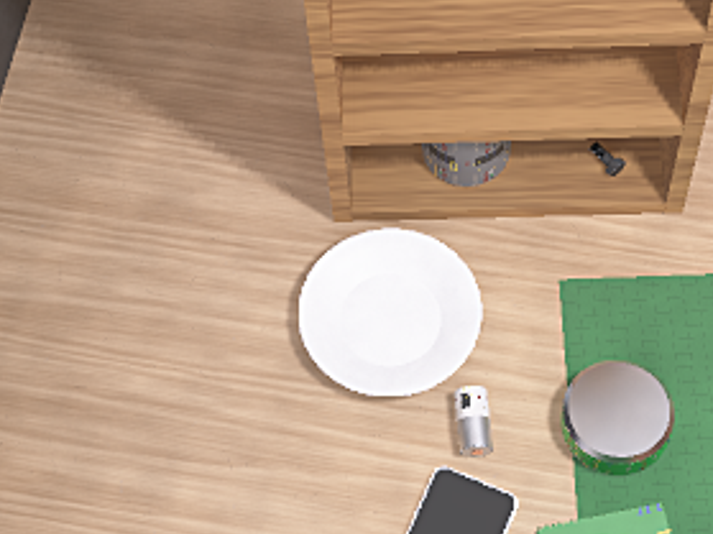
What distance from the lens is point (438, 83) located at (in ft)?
4.482

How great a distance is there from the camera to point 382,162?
4.881 feet

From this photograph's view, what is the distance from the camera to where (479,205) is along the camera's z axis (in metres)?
1.465

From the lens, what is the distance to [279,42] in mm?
1562

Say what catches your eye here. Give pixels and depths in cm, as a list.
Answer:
- plate (389, 312): 144.0 cm

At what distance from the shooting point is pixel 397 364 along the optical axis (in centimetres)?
142.1
